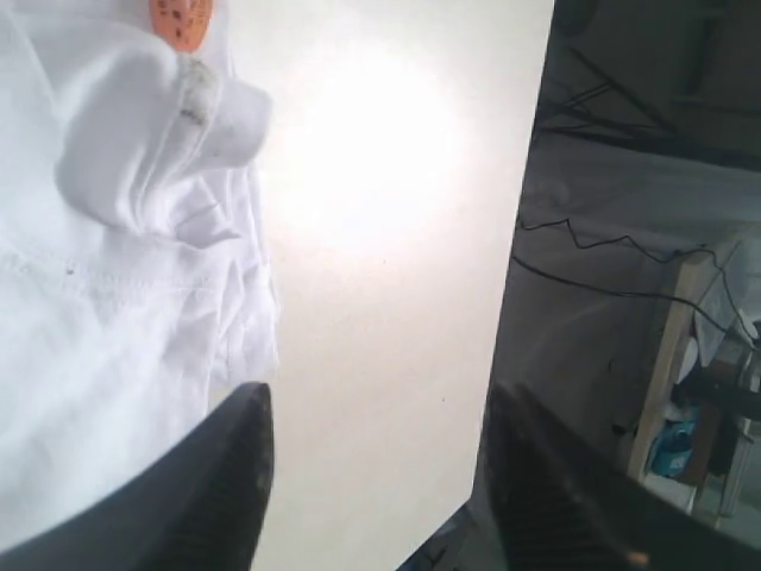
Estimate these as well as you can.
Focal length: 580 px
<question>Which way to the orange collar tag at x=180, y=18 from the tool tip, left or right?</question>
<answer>left</answer>
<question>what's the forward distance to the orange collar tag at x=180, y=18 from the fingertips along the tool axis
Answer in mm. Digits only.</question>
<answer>93</answer>
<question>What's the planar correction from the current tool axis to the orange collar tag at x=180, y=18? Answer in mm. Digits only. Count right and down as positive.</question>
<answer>-59, -78</answer>
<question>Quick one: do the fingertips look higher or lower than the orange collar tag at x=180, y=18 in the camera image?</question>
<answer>lower</answer>
